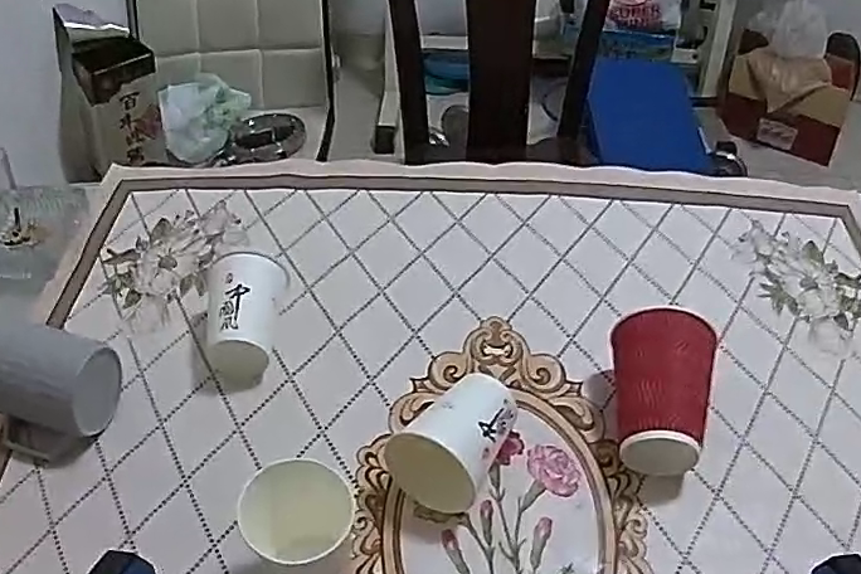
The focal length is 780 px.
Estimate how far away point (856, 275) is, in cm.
74.7
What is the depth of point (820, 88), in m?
2.033
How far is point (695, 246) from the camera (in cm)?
76.2
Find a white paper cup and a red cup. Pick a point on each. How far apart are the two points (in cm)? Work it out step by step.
White paper cup: pixel (439, 457), depth ≈ 50.7 cm
Red cup: pixel (664, 354), depth ≈ 56.3 cm
Gap in the image plane ≈ 17.5 cm
Depth gap = 56.3 - 50.7 = 5.6 cm
Total distance = √(gap in the image plane² + depth gap²) = √(17.5² + 5.6²) = 18.4 cm
